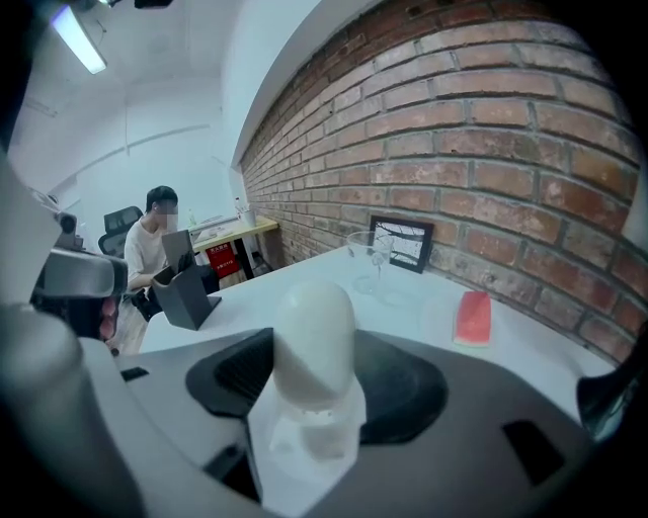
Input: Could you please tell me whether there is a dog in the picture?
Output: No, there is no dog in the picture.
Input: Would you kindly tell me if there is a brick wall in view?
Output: Yes, a brick wall is in view.
Input: Taking 20 cm as the threshold, is the point located at column 315, row 325 beyond it from the camera?
Output: No
Input: Between the spot at pixel column 310, row 136 and the point located at column 315, row 325, what's the distance? (in cm) Leave out the unit.
Output: 65.5
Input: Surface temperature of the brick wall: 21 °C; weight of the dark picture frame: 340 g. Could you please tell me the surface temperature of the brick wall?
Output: 21 °C
Input: Answer this for the image: the spot at pixel column 385, row 203 closer to the camera than the spot at pixel column 309, row 383?
Output: No
Input: How far from the camera would you say the spot at pixel column 264, row 238 is? (in cm) Leave out the unit.
Output: 160.8
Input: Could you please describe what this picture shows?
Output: A wide-angle view of a room shows a white table with a clear stemmed glass, a dark picture frame and a red item shaped like a watermelon slice beside a brick wall, with a seated person in the background and gripper parts in the foreground.
